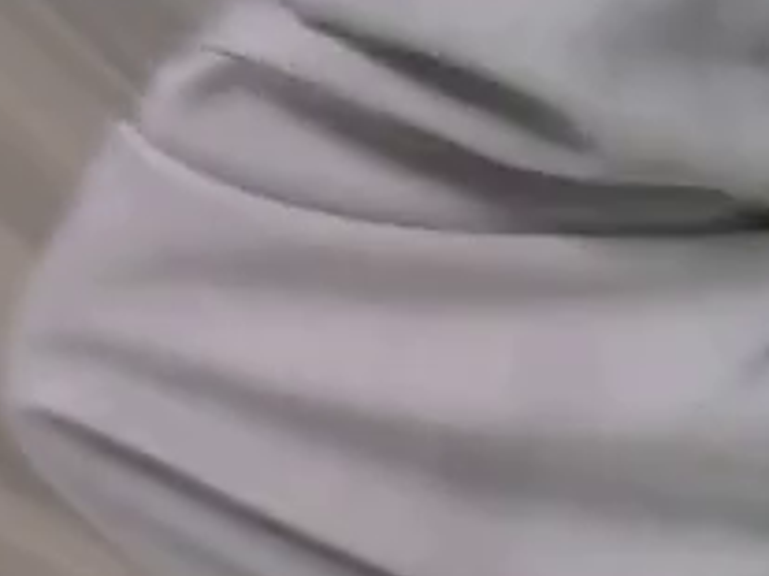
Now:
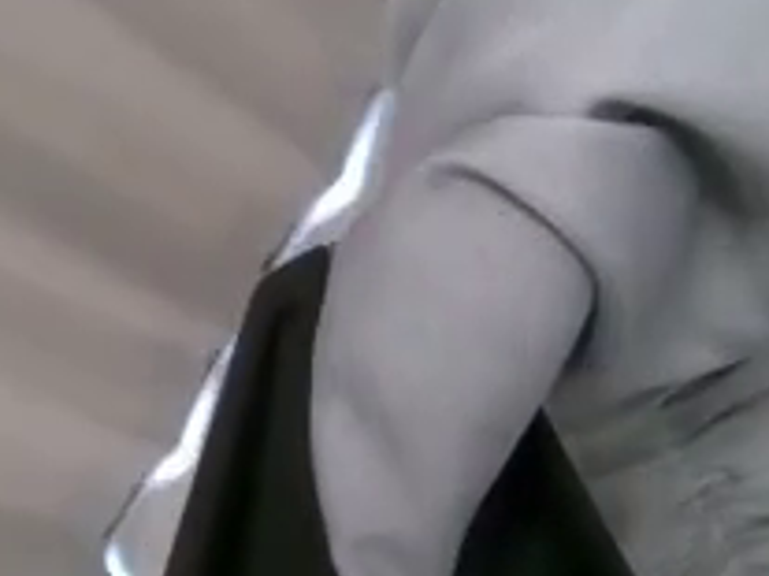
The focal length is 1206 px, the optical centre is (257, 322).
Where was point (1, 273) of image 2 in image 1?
out of view
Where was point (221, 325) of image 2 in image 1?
out of view
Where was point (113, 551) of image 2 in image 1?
out of view
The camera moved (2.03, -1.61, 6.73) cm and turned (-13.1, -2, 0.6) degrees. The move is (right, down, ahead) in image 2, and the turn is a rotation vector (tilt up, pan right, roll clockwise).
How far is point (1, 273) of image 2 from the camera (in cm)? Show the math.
Match in image 1: out of view, so can't triangulate
Depth ≈ 133.4 cm
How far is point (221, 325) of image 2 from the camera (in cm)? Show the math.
Match in image 1: out of view, so can't triangulate
Depth ≈ 152.5 cm
